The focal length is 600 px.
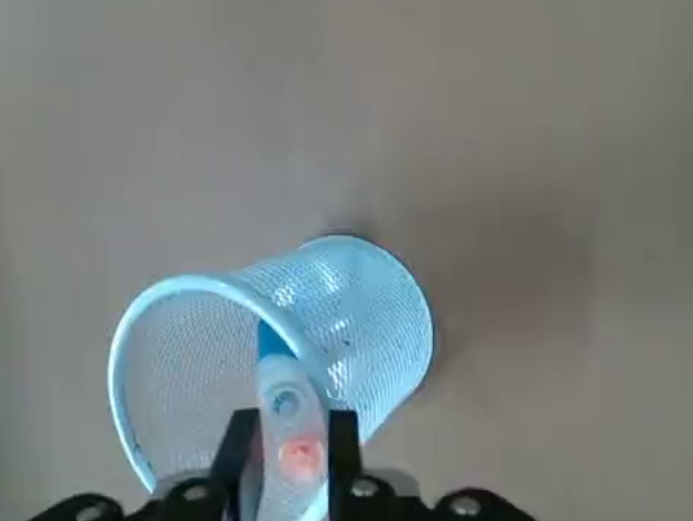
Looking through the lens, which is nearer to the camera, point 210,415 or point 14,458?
point 210,415

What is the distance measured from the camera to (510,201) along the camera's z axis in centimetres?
22.7

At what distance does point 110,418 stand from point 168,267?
0.361 feet

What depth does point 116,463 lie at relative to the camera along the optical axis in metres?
0.357

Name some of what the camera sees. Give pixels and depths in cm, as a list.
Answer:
- orange pencil [301,458]: 16.0 cm
- blue cup [378,319]: 21.5 cm

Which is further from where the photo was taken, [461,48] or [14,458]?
[14,458]

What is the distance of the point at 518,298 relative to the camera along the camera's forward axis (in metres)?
0.234

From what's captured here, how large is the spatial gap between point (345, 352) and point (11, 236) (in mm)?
270

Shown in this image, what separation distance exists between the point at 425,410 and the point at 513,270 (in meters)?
0.074

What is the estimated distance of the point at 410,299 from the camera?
240mm

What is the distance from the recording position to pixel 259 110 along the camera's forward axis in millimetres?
266

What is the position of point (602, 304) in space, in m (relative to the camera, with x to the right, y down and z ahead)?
(0.094, 0.016, 0.221)

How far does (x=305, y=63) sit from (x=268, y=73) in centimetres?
1.9

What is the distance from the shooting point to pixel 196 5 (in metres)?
0.269

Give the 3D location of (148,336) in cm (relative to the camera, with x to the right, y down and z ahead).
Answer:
(-6.8, 2.6, 20.4)

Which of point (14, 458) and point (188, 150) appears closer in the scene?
point (188, 150)

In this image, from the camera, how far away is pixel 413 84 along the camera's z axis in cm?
23.3

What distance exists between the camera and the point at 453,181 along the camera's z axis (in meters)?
0.235
